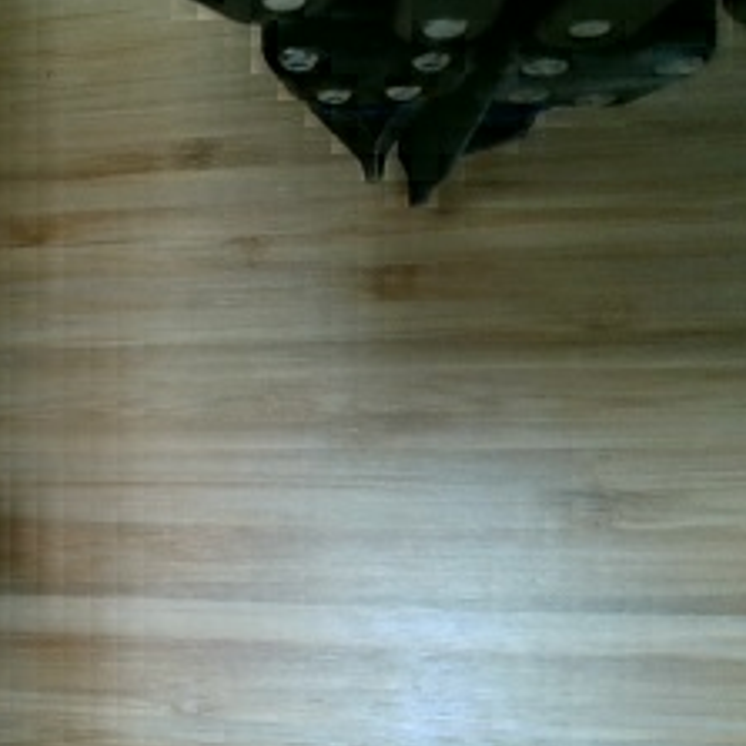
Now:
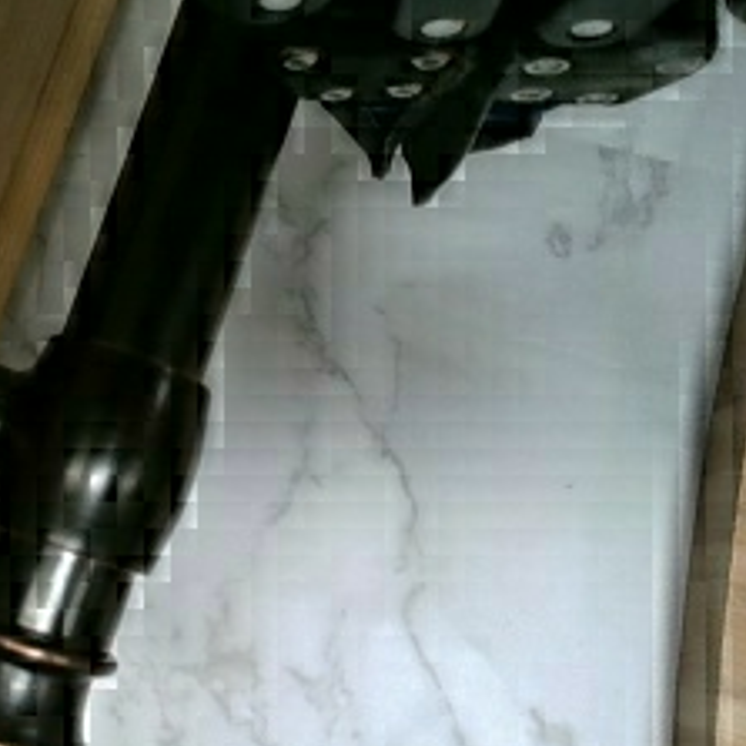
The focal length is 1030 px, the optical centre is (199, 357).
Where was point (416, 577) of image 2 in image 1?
out of view
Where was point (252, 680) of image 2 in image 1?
out of view
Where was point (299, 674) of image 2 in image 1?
out of view
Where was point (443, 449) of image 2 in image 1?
out of view
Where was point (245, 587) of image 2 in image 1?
out of view
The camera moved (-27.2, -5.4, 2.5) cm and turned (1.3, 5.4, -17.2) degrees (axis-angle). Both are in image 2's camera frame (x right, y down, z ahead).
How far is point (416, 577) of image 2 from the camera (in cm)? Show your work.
Match in image 1: out of view, so can't triangulate
Depth ≈ 21.8 cm
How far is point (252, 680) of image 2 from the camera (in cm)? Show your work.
Match in image 1: out of view, so can't triangulate
Depth ≈ 21.6 cm
